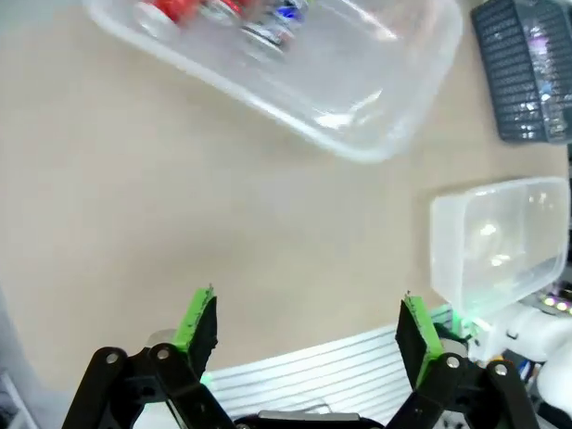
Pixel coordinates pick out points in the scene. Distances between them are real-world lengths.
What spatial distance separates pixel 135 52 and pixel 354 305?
1.641ft

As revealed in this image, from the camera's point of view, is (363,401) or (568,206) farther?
(363,401)

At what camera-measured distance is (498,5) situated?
0.419 m

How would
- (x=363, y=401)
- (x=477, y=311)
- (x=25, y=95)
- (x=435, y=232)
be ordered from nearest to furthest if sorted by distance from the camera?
(x=25, y=95) < (x=477, y=311) < (x=435, y=232) < (x=363, y=401)

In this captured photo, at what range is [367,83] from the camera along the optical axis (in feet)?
1.563

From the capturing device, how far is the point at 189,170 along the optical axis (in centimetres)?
43.4

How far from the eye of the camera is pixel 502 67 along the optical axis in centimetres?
47.6

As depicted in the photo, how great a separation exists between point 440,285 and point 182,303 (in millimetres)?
408

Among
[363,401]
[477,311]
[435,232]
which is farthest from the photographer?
[363,401]

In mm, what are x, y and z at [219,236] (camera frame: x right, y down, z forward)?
(-91, 30, 452)

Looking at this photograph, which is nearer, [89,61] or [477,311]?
[89,61]

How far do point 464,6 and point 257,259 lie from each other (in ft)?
2.025

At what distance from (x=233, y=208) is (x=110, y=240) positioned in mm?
178

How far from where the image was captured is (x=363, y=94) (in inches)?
18.77

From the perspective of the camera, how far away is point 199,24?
411 millimetres

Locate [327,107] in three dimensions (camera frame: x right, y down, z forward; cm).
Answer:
(6.0, -15.4, 46.6)

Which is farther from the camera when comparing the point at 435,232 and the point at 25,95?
the point at 435,232

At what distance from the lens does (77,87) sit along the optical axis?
1.256ft

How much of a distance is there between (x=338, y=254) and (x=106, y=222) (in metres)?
0.338

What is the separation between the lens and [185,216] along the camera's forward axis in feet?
1.439

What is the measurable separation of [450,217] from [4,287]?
69.9 centimetres

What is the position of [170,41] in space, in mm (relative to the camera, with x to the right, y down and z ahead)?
(-161, -241, 406)

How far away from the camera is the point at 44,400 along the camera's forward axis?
1.344ft
